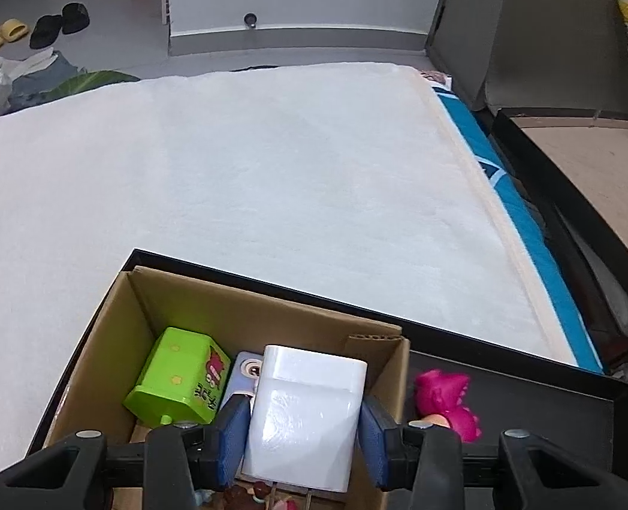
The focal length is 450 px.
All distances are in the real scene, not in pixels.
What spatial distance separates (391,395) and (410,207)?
22.8 cm

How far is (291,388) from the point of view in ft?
0.416

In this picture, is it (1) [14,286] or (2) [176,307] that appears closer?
(2) [176,307]

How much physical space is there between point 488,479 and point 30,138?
0.525 meters

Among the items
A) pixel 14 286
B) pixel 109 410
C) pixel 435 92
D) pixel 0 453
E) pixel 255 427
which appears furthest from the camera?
pixel 435 92

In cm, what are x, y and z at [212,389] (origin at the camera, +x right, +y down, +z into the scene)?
(-5.8, 7.6, 24.0)

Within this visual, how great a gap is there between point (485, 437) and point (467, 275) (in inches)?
5.46

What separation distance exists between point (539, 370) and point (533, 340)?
0.046m

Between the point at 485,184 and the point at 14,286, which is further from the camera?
the point at 485,184

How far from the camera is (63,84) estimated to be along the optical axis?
1.189 m

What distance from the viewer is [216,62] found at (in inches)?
52.15

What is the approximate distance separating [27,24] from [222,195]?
1869 mm

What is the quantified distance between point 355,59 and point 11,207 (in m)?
1.314

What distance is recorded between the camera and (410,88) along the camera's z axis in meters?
0.510

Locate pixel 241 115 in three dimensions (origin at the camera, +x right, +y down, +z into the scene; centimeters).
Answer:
(-7.7, -15.0, 45.7)

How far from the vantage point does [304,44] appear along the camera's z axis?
1.428 m

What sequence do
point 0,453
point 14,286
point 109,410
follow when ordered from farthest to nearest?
1. point 14,286
2. point 0,453
3. point 109,410

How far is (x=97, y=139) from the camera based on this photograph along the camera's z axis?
1.384ft

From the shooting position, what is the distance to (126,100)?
1.516ft

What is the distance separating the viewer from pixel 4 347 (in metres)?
0.283

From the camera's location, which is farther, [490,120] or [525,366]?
[490,120]

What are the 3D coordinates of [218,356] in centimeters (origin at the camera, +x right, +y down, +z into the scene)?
(-5.6, 5.9, 25.2)

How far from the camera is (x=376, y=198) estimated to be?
40.3 cm
